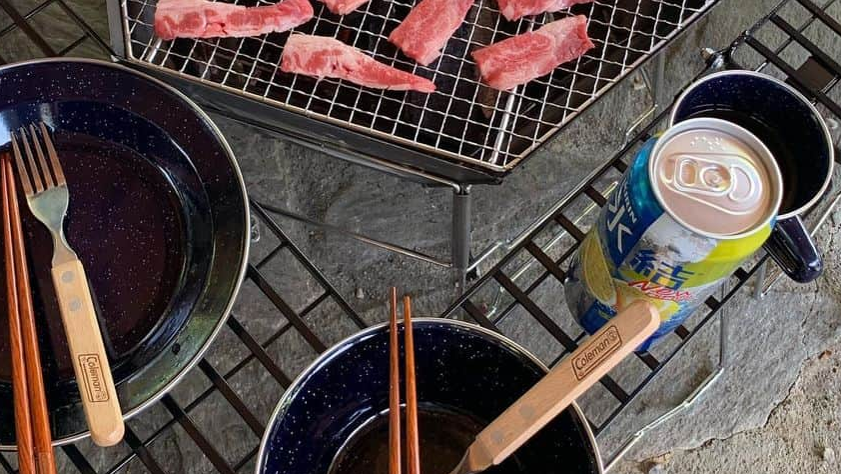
<question>please estimate depth for the wooden-handled fork at [504, 435]
A) 143.1 centimeters
B) 67.4 centimeters</question>
<answer>B)</answer>
<question>Let me know the depth of the spot at pixel [263, 152].
A) 75.3 centimeters
B) 111.7 centimeters</question>
<answer>B)</answer>
<question>What's the range from the camera to the lemon drink can at [677, 223]?
A) 36.2 centimeters
B) 65.5 centimeters</question>
<answer>B)</answer>
